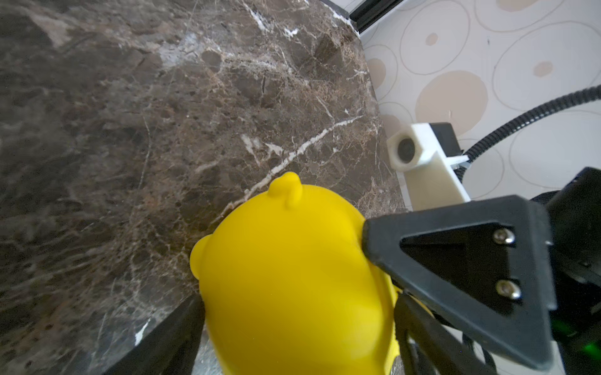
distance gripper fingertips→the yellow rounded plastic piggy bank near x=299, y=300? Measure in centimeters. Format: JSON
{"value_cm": 1.8}

